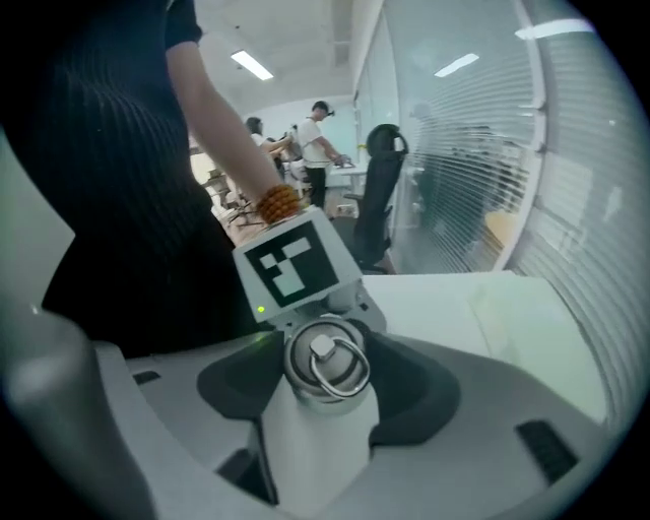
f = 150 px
Please report the distance between the lens and pixel (436, 255).
Roughly 73.4 cm.
Depth reading at pixel (303, 258)?
Roughly 10.3 cm.
Depth estimate for pixel (358, 238), please.
Roughly 86.6 cm.
Depth to pixel (456, 302), please.
Roughly 23.0 cm.
What's the camera depth reading for pixel (409, 247)?
Roughly 108.3 cm.
Checking: how far is pixel (403, 324) from my camera right now?
Roughly 21.9 cm.
From this vantage point, how far off is pixel (348, 150)?
Roughly 312.5 cm.
